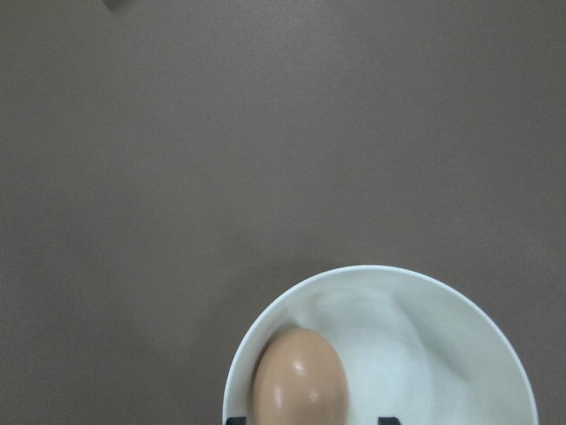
In camera coordinates, the spot at [546, 167] has a depth of 8.2 in.
From where the picture was taken, the spot at [5, 158] is about 9.3 in away.
Of the spot at [206, 79] and the spot at [260, 333], the lower depth value goes to the spot at [260, 333].
The z-distance from the camera to the spot at [84, 334] is 8.7 in.
Along the camera's viewing axis, the spot at [300, 220] is 8.5 in out.
From the viewpoint of this photo, the spot at [498, 224] is 8.1 in away.
The Euclidean distance from the spot at [84, 334] to the spot at [206, 79] measures 6.1 in.
